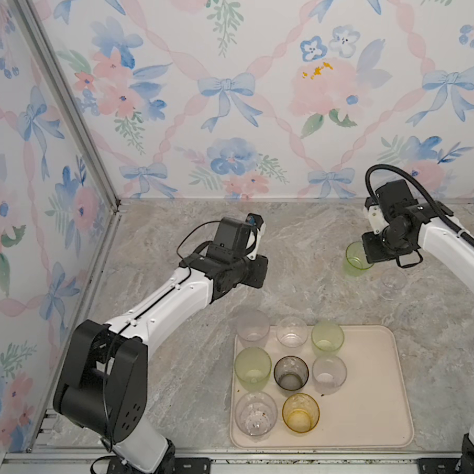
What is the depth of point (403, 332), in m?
0.963
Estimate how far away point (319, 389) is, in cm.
86.9
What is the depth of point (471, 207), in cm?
124.6
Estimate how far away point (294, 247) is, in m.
1.132
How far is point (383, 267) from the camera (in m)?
1.092
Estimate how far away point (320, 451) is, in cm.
80.7
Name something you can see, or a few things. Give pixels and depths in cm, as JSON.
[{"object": "grey smoked plastic cup", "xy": [291, 372], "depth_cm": 87.8}]
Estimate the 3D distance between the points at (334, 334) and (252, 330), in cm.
20.3
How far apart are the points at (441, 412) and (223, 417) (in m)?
0.467
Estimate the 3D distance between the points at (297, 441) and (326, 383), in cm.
14.0
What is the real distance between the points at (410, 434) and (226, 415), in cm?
38.6
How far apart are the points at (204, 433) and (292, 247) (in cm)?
53.6
